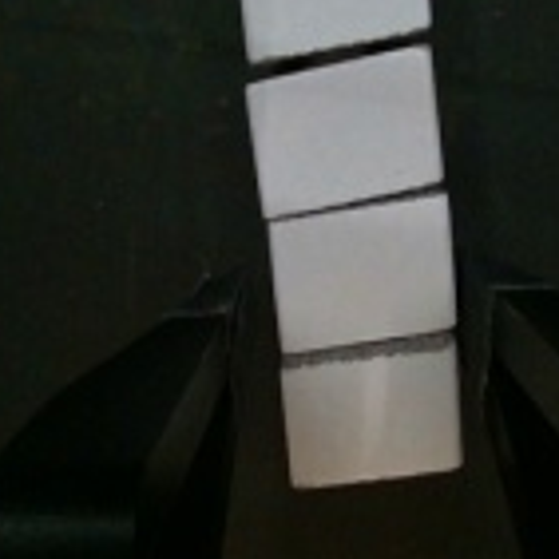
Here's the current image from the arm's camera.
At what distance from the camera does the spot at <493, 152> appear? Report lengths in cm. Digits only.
16.4
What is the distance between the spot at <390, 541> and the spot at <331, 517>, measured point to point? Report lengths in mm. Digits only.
18
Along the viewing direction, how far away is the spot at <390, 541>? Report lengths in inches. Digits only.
7.4
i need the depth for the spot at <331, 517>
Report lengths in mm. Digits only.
189
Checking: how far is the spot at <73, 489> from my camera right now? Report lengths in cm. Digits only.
7.6
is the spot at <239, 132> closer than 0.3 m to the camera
yes
